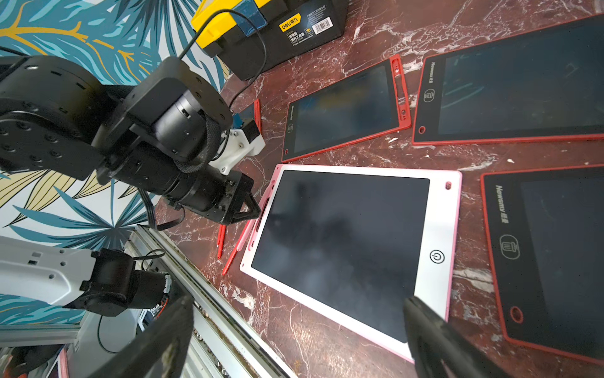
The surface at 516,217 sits 20 cm from the camera.
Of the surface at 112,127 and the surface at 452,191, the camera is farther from the surface at 452,191.
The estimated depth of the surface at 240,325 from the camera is 32 cm.
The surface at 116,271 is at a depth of 35 cm.
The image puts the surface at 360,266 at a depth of 26 cm.
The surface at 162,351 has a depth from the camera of 8 cm.
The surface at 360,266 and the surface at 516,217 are 16 cm apart.
